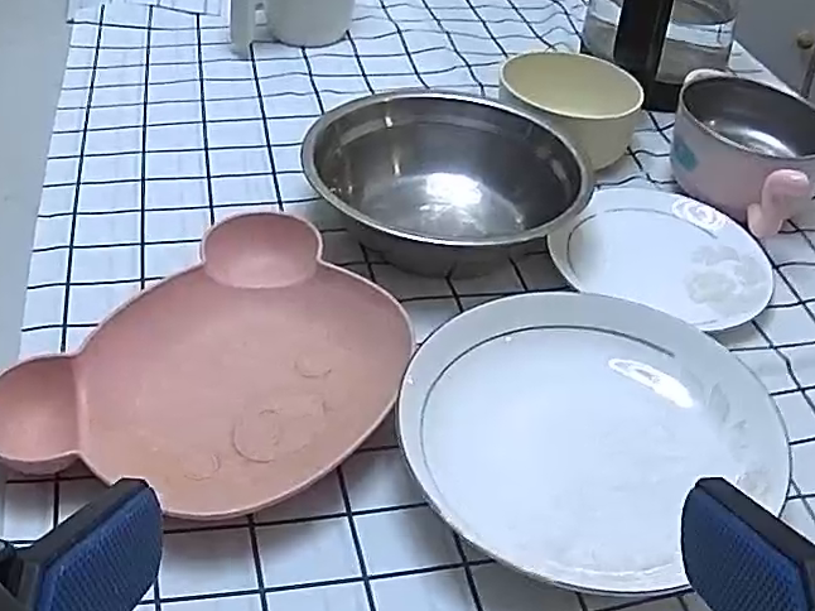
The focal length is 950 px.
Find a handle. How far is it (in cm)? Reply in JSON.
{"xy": [782, 200], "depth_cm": 60.7}
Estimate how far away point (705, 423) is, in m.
0.51
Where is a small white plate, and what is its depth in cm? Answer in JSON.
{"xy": [661, 259], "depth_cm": 63.3}
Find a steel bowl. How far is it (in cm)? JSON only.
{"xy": [443, 179], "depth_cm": 67.4}
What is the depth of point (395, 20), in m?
0.91
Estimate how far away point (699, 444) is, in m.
0.49
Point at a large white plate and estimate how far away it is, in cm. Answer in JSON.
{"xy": [592, 436], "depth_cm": 49.4}
